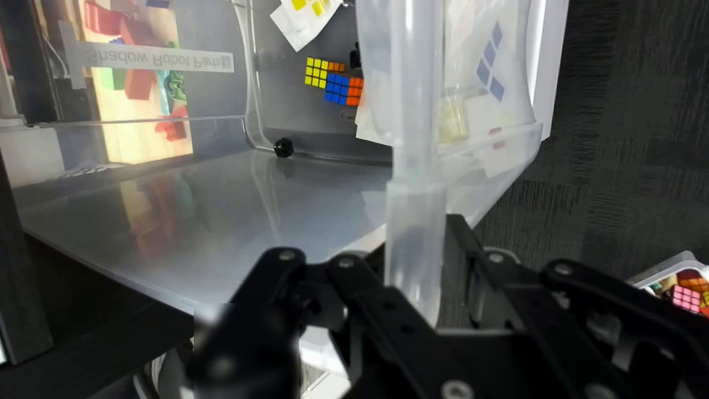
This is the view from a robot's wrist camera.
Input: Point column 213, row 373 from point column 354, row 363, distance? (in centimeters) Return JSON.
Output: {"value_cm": 4.3}
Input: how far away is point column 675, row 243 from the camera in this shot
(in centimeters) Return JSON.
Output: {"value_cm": 110.0}
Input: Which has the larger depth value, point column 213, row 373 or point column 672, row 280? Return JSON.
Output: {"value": "point column 672, row 280"}
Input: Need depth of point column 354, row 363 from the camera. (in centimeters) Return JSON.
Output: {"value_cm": 11.2}
